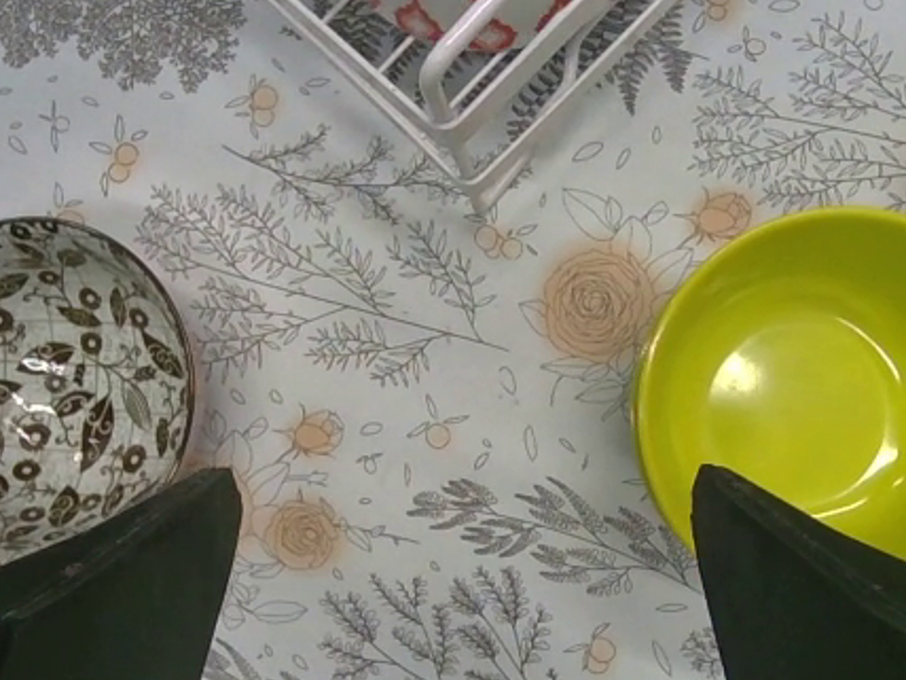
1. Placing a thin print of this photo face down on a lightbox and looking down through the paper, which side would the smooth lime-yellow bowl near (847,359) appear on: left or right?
Left.
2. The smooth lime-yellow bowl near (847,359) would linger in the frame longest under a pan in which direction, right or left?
Right.
